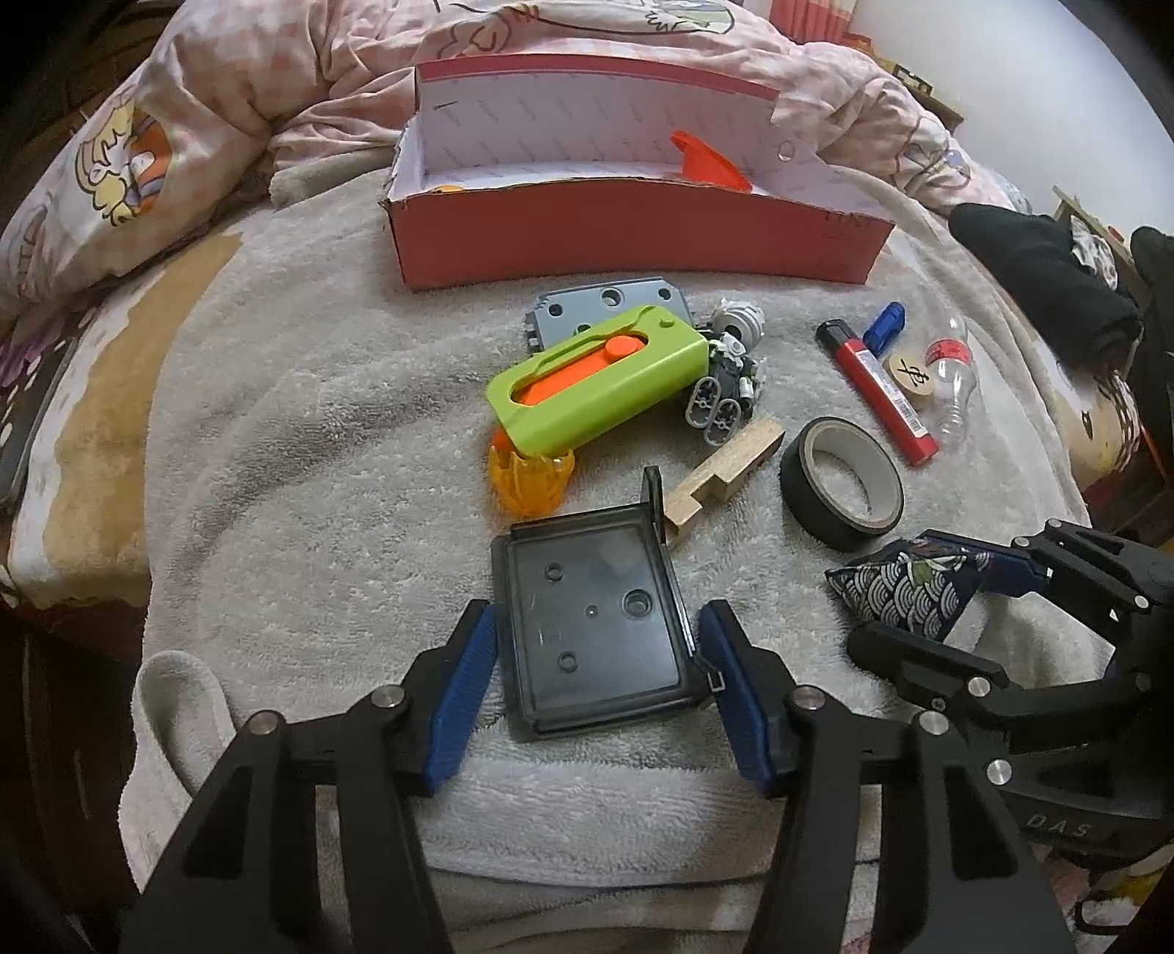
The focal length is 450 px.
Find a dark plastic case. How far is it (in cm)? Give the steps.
Location: (594, 632)
Endpoints: (499, 635), (677, 584)
Size in the image = √((677 - 499)² + (635 - 584)²) = 185 px
True size ≈ 4.9 cm
Distance from the camera = focal length × true size / size in the image = 450 × 4.9 / 185 = 11.9 cm
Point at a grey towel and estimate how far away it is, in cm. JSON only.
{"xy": [309, 441], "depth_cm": 13.0}
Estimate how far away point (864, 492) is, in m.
0.154
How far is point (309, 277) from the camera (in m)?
0.179
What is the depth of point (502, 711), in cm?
10.3
